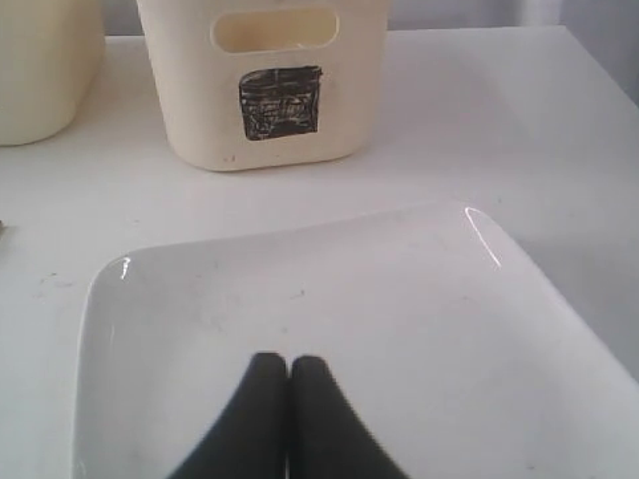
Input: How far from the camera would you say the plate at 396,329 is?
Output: About 35.9 centimeters.
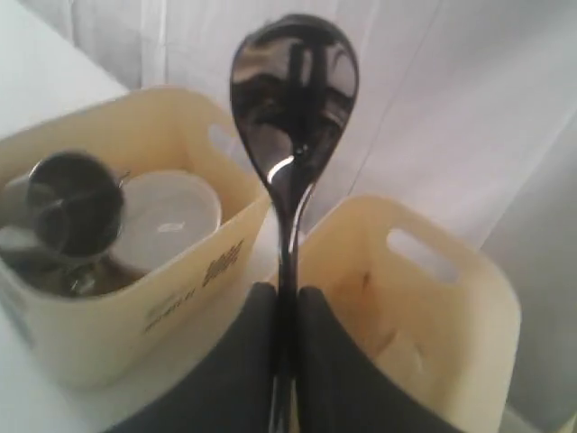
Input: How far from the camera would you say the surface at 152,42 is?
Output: About 71.7 centimeters.
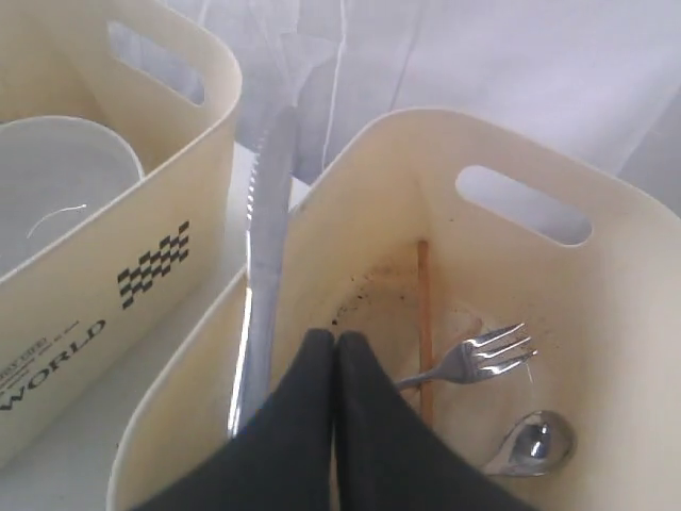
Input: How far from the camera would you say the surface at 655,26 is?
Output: About 27.7 centimeters.
